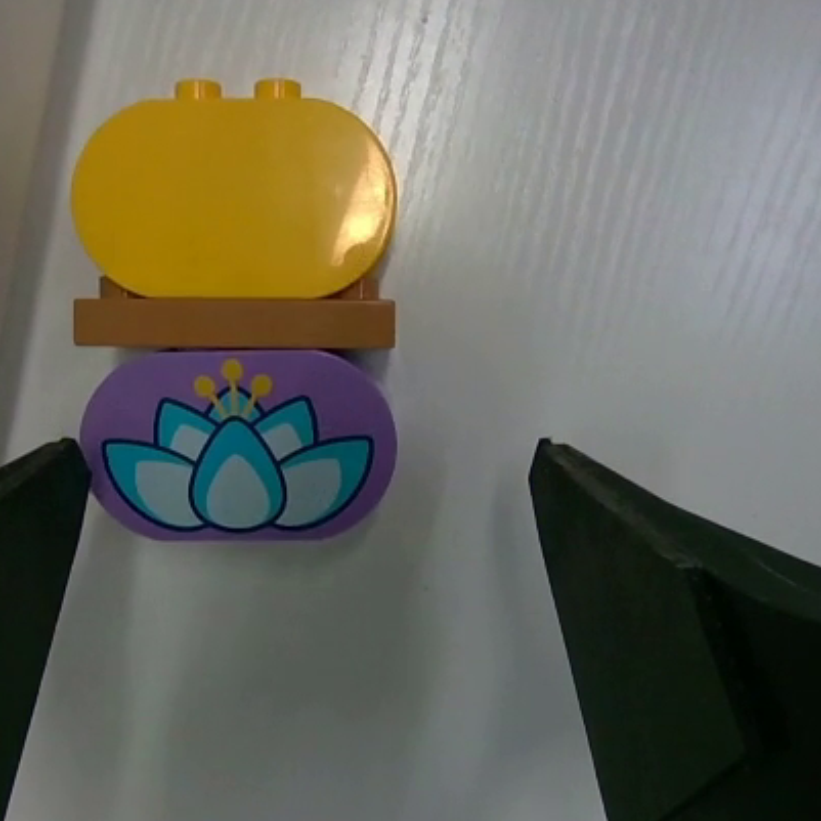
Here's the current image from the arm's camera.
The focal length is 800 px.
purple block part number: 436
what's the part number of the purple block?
436
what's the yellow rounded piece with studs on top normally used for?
It's a toy building block, used for stacking and building with other blocks.
Sideways move to line up with the blue flower @ (228, 447), please. Answer in a sentence.
Measured left/right from the fingertips, the blue flower @ (228, 447) sits 16 millimetres to the left.
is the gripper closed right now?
No, it's open.
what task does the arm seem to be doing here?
Picking up or stacking toy blocks
How much lateral travel brings the tool tip in line with the thin brown plate @ (236, 318)? Answer in a sentence.
Relative to the jaws, the side-to-side position of the thin brown plate @ (236, 318) is 14 millimetres to the left.
